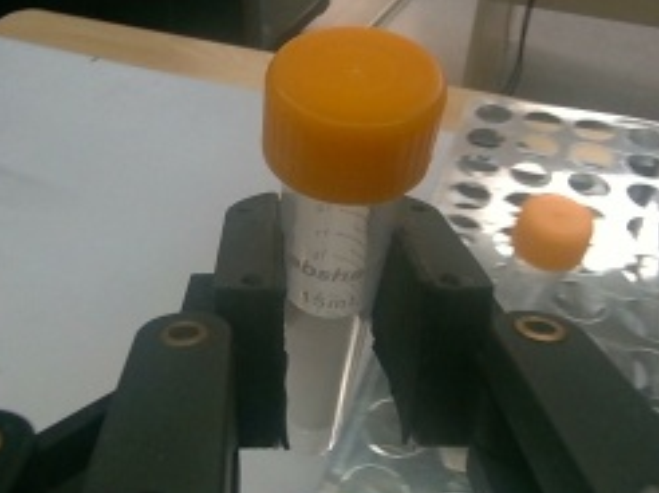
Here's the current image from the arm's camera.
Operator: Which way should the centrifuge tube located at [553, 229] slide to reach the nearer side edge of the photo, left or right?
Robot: right
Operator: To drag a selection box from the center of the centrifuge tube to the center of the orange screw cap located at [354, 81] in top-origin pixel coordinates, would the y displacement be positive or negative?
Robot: negative
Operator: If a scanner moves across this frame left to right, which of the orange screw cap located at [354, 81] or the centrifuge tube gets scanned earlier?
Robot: the orange screw cap
